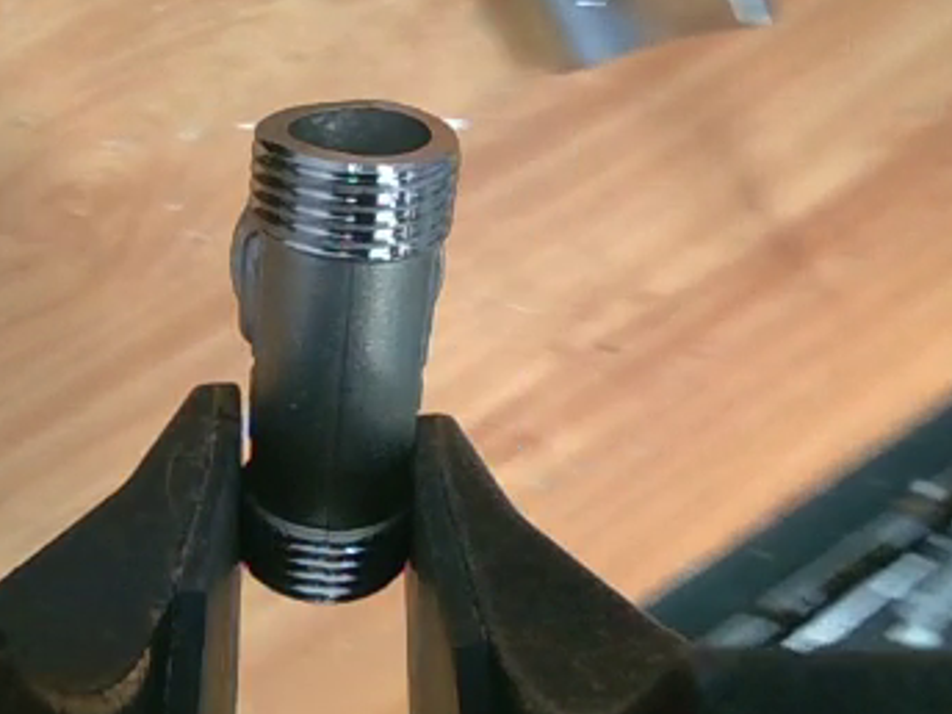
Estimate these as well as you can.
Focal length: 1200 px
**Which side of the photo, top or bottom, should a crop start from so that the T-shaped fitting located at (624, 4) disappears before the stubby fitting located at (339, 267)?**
top

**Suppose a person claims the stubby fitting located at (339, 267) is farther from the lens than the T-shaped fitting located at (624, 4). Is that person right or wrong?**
wrong

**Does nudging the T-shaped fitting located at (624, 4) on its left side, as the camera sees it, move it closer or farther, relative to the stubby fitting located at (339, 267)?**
farther

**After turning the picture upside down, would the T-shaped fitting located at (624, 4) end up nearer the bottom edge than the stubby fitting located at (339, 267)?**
yes

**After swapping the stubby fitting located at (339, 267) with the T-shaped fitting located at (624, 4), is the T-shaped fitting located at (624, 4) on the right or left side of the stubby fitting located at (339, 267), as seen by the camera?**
left

